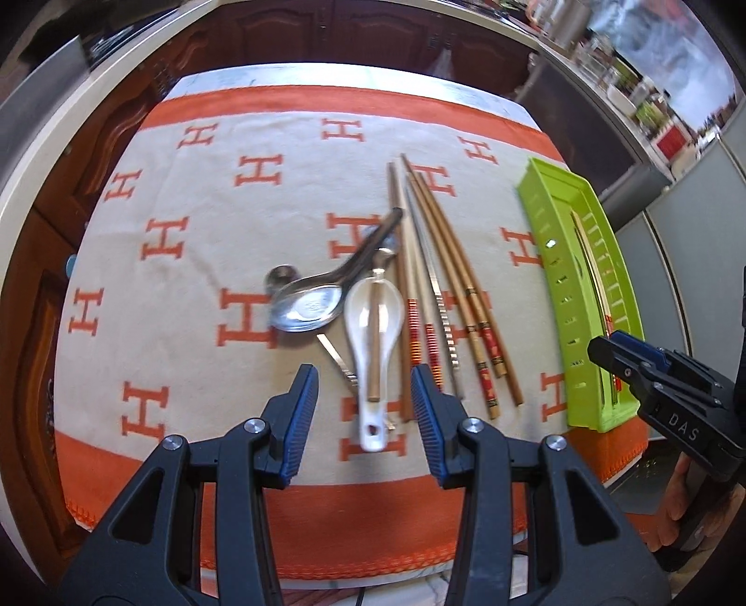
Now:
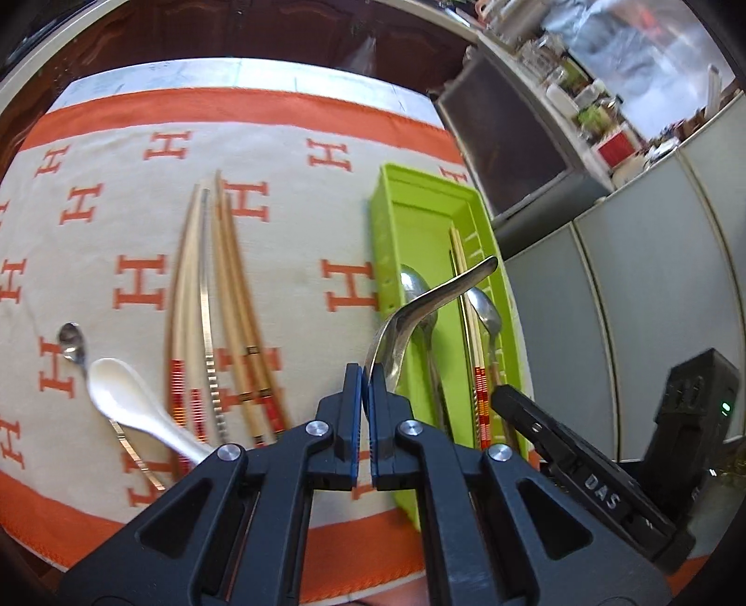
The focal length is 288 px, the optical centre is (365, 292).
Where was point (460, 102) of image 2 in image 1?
[533, 105]
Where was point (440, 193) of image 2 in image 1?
[563, 182]
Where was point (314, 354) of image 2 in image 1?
[510, 297]
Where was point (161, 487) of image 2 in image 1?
[387, 430]
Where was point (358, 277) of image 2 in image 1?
[526, 242]
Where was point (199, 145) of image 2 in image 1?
[373, 132]
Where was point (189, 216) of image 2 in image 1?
[391, 186]
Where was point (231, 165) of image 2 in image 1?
[408, 151]
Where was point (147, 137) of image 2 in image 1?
[316, 121]
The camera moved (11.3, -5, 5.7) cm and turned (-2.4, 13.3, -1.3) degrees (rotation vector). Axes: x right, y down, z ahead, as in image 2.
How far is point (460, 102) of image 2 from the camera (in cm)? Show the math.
Same point in image 1: (533, 105)
Lens distortion: too large to triangulate
Estimated depth ~ 77.7 cm
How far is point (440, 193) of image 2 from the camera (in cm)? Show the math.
Same point in image 1: (563, 182)
Lens distortion: too large to triangulate
Estimated depth ~ 28.1 cm
